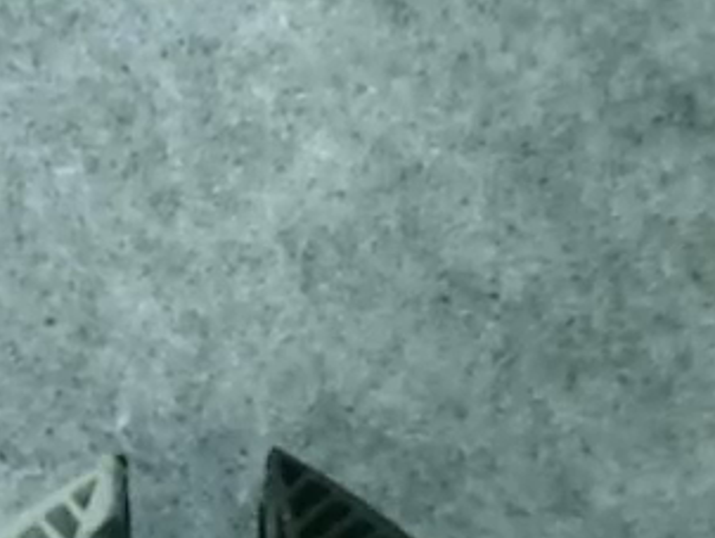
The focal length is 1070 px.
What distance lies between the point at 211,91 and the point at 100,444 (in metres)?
0.04

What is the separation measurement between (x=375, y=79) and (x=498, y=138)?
0.054 feet

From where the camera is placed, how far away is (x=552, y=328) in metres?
0.13

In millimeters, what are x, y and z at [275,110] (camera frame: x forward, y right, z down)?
(126, -10, -18)

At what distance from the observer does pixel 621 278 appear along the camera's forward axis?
13.5 centimetres

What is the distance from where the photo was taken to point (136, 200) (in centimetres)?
12.2

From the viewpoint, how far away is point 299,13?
0.416 feet

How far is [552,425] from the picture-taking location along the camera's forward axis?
0.437ft

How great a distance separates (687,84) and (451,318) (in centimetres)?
4.1

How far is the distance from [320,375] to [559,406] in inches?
1.19

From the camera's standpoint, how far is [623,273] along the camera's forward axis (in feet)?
0.44

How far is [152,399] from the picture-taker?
12.3 cm

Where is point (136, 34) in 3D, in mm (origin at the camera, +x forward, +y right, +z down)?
(123, -25, -27)

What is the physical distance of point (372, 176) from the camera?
128 mm

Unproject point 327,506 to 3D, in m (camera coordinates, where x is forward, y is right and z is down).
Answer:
(0.113, -0.003, 0.025)

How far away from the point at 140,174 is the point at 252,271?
0.02 m

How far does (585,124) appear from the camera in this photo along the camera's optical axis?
5.30 inches

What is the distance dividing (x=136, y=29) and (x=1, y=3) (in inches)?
0.60
